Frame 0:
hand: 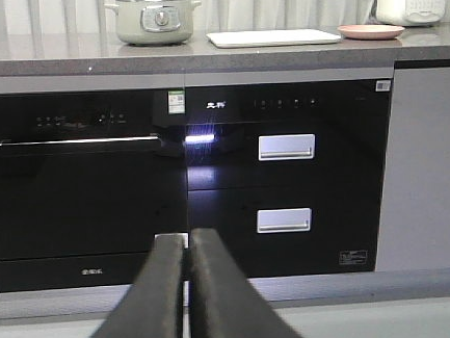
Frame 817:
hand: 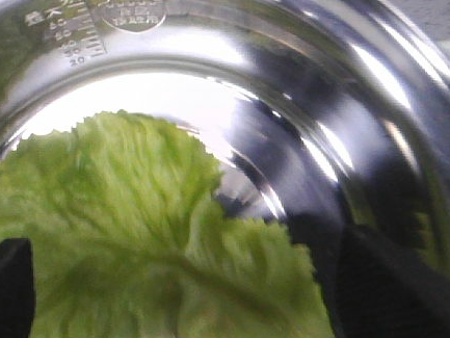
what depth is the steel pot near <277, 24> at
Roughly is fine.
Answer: 0.2 metres, roughly.
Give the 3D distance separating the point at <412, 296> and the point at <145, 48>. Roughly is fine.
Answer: It's about 0.2 metres.
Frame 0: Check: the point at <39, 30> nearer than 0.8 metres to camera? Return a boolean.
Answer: False
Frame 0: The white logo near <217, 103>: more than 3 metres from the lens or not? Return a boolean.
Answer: False
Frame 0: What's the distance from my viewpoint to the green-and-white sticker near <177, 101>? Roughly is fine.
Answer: Roughly 1.4 metres.
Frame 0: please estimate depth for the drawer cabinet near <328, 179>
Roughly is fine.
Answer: It's about 1.6 metres away.
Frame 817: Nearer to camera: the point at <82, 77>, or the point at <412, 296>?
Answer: The nearer one is the point at <412, 296>.
